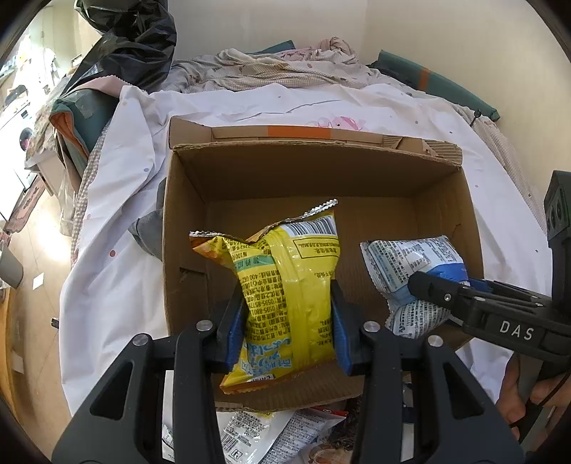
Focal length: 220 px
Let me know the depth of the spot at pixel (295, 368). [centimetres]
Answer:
The estimated depth of the spot at pixel (295, 368) from the camera is 8.8 centimetres.
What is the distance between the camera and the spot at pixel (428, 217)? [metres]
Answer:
The camera is separated from the spot at pixel (428, 217) by 0.241 metres.
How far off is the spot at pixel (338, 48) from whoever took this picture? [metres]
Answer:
From the viewpoint of this photo, the spot at pixel (338, 48) is 1.016 metres away.
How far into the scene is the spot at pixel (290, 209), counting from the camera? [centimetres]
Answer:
Seen from the camera, the spot at pixel (290, 209) lies at a depth of 24.2 centimetres.
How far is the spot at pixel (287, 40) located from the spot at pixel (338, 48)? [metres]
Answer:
distance from the spot at pixel (287, 40) to the spot at pixel (338, 48) is roughly 0.393 metres
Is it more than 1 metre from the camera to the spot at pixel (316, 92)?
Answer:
no
